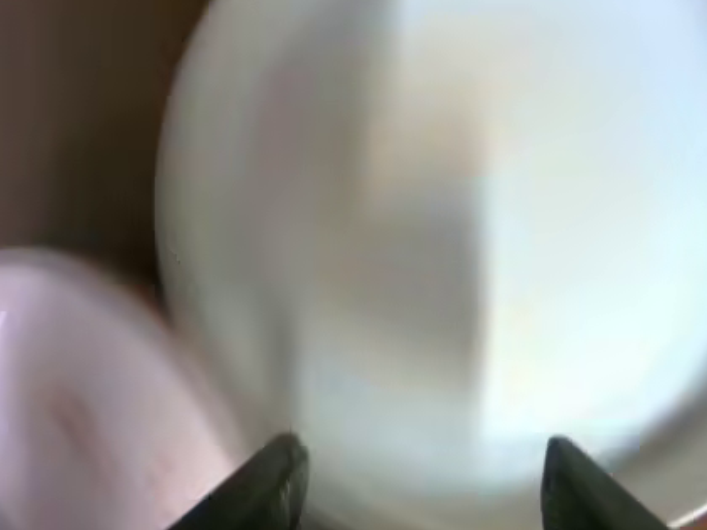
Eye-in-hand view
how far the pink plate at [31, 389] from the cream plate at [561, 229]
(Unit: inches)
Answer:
That's roughly 10.6 inches.
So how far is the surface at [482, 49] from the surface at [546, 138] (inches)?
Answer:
About 1.3 inches apart.
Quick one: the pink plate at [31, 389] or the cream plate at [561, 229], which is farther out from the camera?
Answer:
The pink plate is the farther one.
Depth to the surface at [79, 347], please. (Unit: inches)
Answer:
Somewhere near 10.3 inches.
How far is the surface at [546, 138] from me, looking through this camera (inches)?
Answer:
Roughly 5.9 inches.
